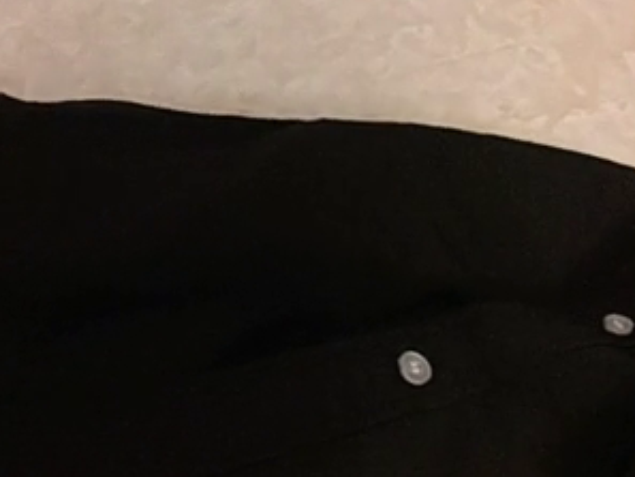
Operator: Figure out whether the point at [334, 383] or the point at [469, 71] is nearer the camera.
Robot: The point at [334, 383]
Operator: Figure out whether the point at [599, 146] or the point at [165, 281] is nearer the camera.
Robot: The point at [165, 281]
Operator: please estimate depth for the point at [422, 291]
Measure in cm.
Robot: 26.4 cm
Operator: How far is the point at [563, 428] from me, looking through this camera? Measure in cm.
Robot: 23.1 cm
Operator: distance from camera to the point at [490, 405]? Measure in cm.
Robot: 23.5 cm
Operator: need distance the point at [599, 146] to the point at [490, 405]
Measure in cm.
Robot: 15.6 cm
